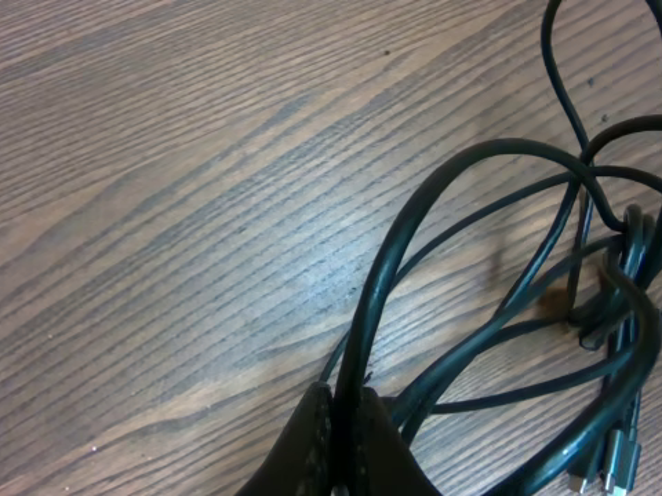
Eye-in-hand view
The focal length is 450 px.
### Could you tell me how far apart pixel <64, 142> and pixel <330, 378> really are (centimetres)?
My estimate is 19.6 centimetres.

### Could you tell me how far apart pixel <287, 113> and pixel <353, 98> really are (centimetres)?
My estimate is 4.0 centimetres.

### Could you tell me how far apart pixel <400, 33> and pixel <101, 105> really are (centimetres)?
My estimate is 18.3 centimetres.

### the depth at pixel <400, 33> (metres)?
Depth: 0.277 metres.

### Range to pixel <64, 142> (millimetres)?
It's about 255 millimetres away.

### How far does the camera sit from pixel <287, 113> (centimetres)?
It's roughly 26.2 centimetres from the lens.

